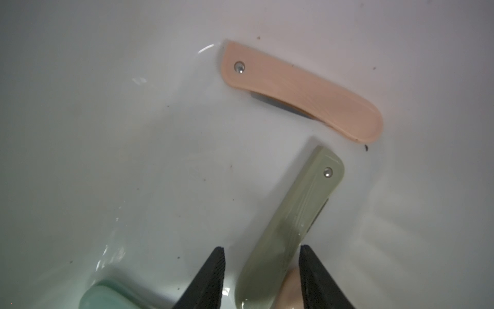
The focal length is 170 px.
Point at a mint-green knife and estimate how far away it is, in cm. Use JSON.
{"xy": [319, 176], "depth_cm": 10.1}
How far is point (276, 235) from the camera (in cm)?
10.0
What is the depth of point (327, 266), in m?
0.11
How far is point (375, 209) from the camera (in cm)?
10.9
